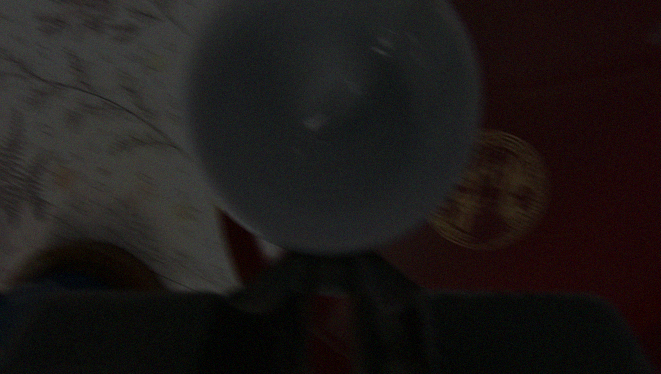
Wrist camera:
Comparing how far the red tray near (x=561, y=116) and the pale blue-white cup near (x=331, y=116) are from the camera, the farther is the red tray.
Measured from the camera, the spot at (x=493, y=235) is 20.2 cm away.
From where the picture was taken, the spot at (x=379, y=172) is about 11.4 cm away.
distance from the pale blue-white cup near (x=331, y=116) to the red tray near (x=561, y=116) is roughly 14.1 cm
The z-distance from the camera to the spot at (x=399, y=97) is 11.2 cm.
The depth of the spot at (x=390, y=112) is 11.6 cm.
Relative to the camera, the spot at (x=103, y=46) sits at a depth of 19.1 cm.
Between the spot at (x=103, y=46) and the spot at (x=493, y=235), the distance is 25.3 cm.
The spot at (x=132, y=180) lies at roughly 20.9 cm from the camera.
